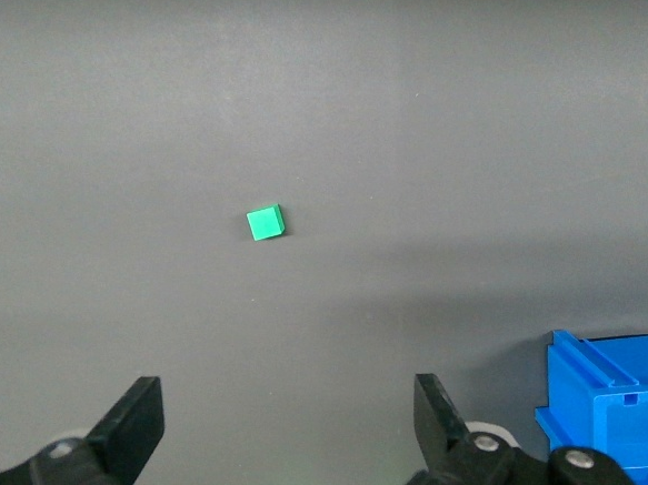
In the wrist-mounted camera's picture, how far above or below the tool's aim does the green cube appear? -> Up 55 mm
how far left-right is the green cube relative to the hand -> Left 54 mm
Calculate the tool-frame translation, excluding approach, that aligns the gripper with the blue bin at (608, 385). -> Right 319 mm / down 116 mm
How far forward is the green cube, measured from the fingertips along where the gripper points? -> 374 mm
